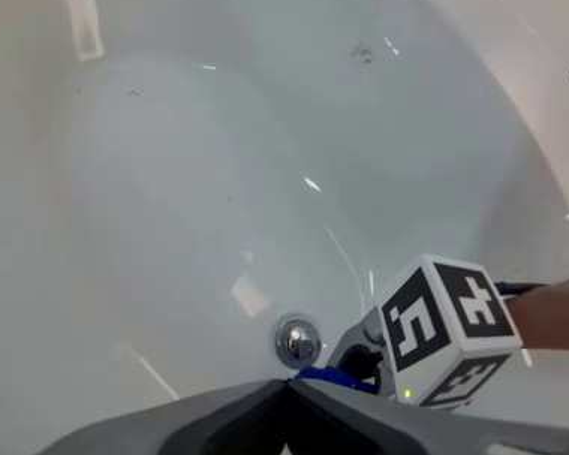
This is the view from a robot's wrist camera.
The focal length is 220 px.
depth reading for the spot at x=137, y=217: 0.291 m
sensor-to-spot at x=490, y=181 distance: 0.273 m
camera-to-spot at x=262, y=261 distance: 0.306 m
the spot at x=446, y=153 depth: 0.296 m
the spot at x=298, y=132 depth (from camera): 0.363 m
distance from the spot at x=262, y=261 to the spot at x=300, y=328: 0.106 m
